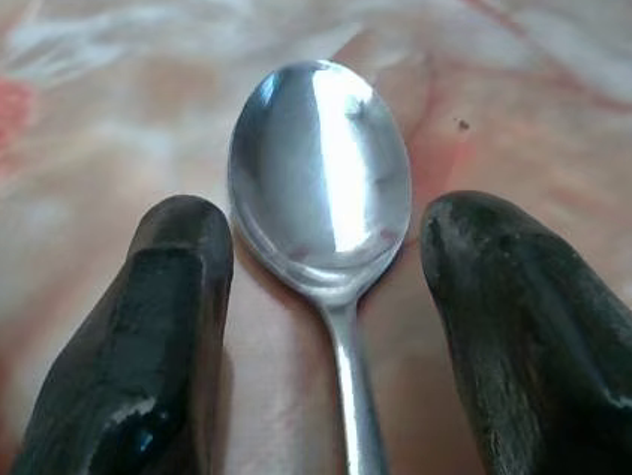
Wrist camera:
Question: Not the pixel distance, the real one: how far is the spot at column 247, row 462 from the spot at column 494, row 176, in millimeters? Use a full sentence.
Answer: The distance of the spot at column 247, row 462 from the spot at column 494, row 176 is about 93 mm.

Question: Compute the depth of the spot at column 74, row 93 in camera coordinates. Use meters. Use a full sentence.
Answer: In this image, the depth of the spot at column 74, row 93 is roughly 0.165 m.

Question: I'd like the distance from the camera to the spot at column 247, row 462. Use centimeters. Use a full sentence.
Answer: The spot at column 247, row 462 appears at a camera distance of 10.2 cm.

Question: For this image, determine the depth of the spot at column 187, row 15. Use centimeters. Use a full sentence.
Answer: In this image, the depth of the spot at column 187, row 15 is roughly 19.4 cm.

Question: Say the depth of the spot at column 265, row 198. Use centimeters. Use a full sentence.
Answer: In this image, the depth of the spot at column 265, row 198 is roughly 12.8 cm.

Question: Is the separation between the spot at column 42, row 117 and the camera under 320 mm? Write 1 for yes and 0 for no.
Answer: 1

